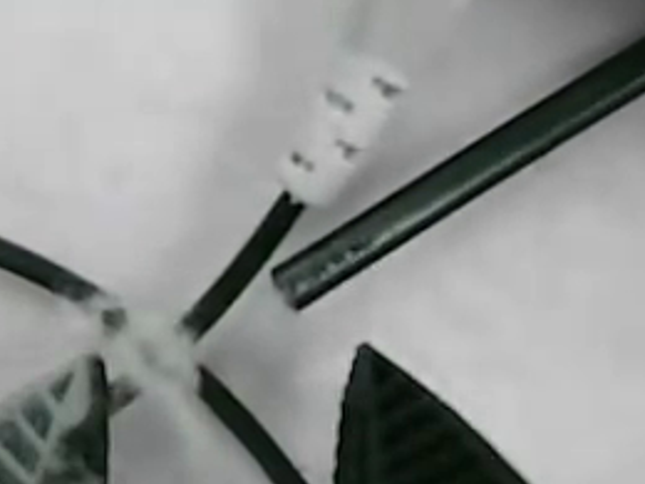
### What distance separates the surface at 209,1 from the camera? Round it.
6 in

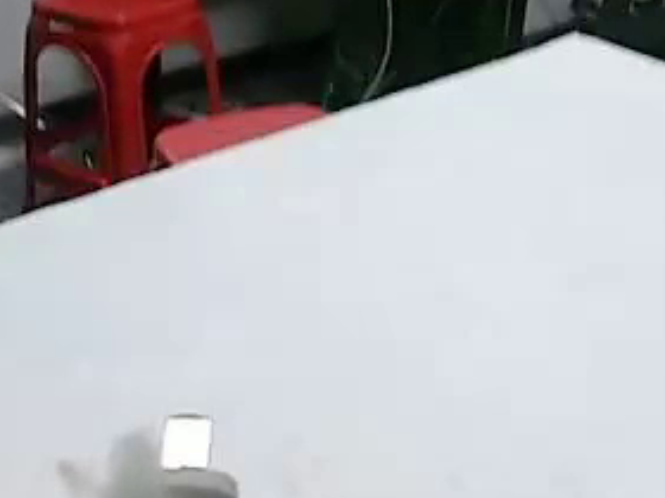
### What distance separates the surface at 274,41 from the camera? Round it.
99 in

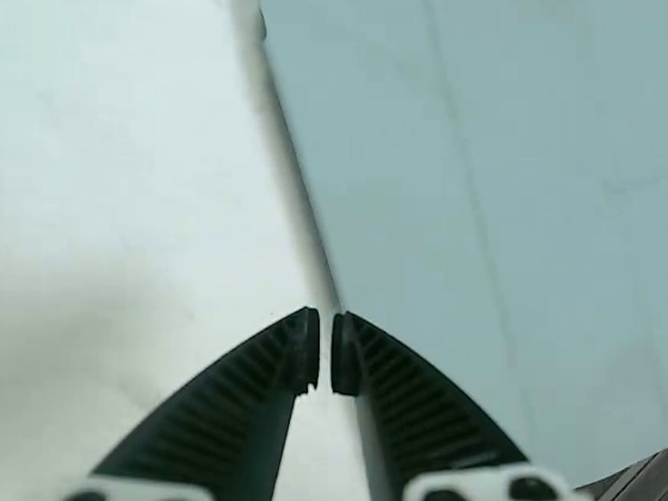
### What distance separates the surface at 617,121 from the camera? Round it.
9 in

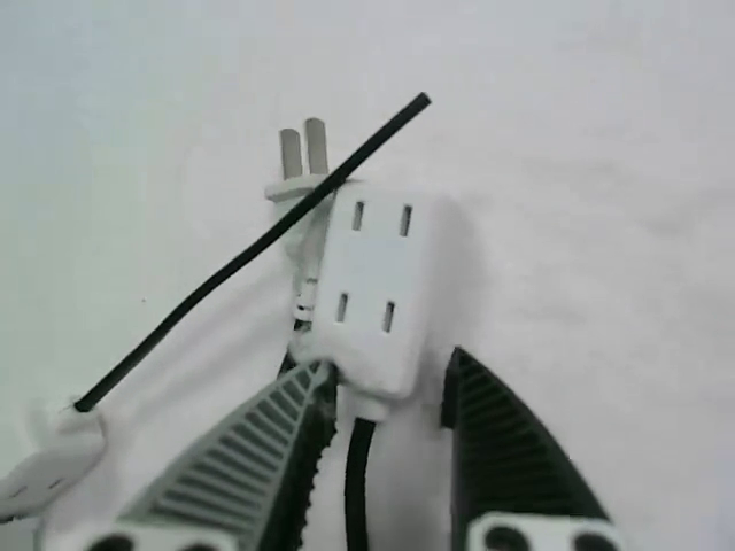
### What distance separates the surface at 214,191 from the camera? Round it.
7 in

